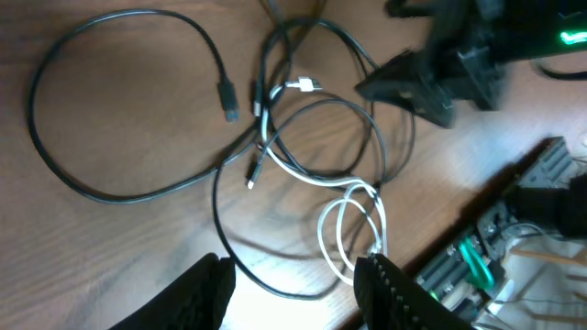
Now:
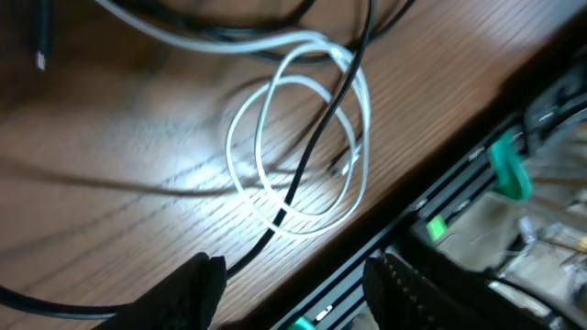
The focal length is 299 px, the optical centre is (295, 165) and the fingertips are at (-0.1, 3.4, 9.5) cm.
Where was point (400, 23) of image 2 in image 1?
[400, 174]
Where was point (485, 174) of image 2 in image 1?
[460, 267]
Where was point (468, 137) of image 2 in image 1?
[445, 241]
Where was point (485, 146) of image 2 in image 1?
[457, 247]
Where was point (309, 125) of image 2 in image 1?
[353, 225]
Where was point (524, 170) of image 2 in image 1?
[486, 267]
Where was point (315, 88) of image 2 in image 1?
[358, 205]
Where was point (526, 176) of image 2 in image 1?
[489, 271]
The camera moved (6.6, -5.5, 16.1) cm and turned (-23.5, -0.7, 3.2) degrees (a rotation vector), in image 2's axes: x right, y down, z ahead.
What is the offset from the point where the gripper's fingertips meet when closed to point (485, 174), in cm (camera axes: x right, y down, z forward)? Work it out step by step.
In image 1: (460, 267)
Lens distortion: small
With the camera's turn undone = (460, 267) rotated by (23.5, 0.7, -3.2) degrees = (459, 132)
Parallax in y = 132 - 174 = -42 px
Pixels from centre = 132 - 165 = -33 px
Depth = (focal length * move down - pixels from centre * move ahead) / parallax = (299 * (-5.5) - (-33) * 16.1) / (-42) = (-1644.5 - (-531.3)) / (-42) = -1113.2 / (-42) = 26.5 cm
Right of the camera = (x - centre x) * depth / focal length = (485 - 295) * 26.5 / 299 = 16.8 cm
Down from the camera = (y - centre y) * depth / focal length = (174 - 165) * 26.5 / 299 = 0.8 cm
From the fingertips = (right, down, depth) - fingertips = (16.8, 0.8, 26.5) - (-0.1, 3.4, 9.5) = (16.9, -2.6, 17.0) cm
Between the fingers? no
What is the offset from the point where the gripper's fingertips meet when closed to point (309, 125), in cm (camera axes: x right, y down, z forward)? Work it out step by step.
In image 1: (353, 225)
Lens distortion: small
With the camera's turn undone = (353, 225) rotated by (23.5, 0.7, -3.2) degrees = (357, 97)
Parallax in x = 357 - 309 = 48 px
Pixels from centre = 357 - 295 = 62 px
Depth = (focal length * move right - pixels from centre * move ahead) / parallax = (299 * 6.6 - 62 * 16.1) / 48 = (1973.4 - 998.2) / 48 = 975.2 / 48 = 20.3 cm
Right of the camera = (x - centre x) * depth / focal length = (309 - 295) * 20.3 / 299 = 1.0 cm
Down from the camera = (y - centre y) * depth / focal length = (125 - 165) * 20.3 / 299 = -2.7 cm
From the fingertips = (right, down, depth) - fingertips = (1.0, -2.7, 20.3) - (-0.1, 3.4, 9.5) = (1.1, -6.1, 10.8) cm
Between the fingers? no
